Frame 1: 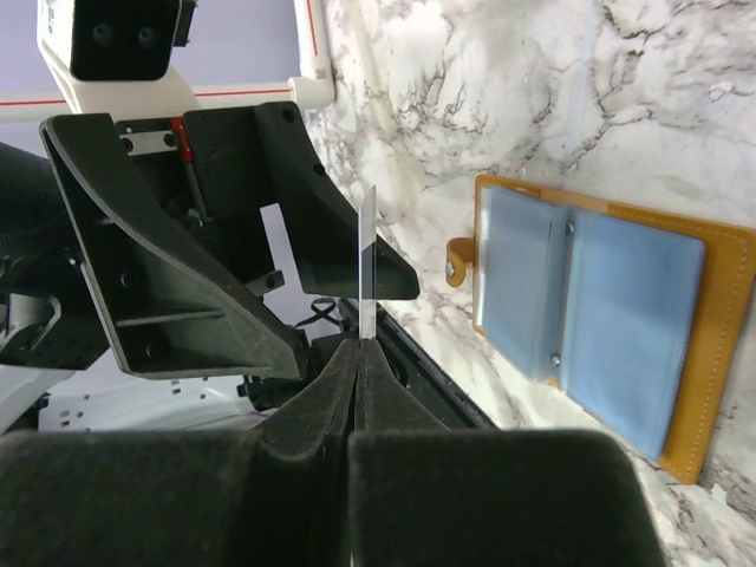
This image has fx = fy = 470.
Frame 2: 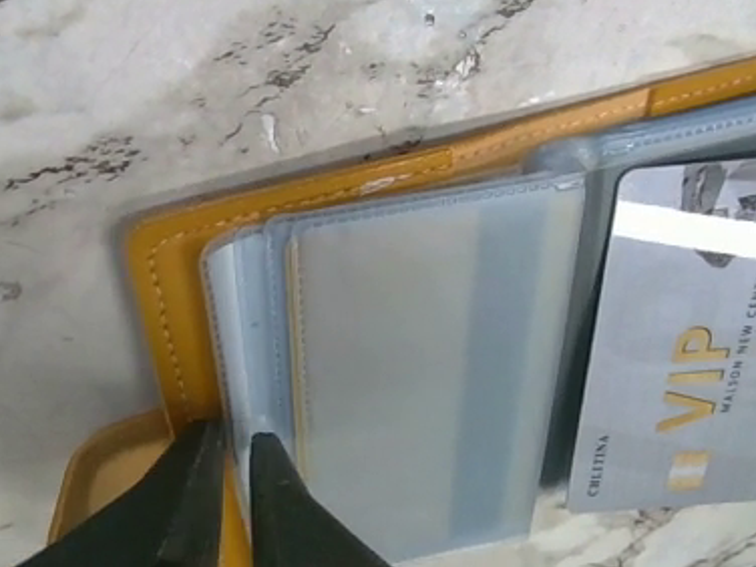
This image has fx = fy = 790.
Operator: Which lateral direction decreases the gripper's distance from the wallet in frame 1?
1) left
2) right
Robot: 2
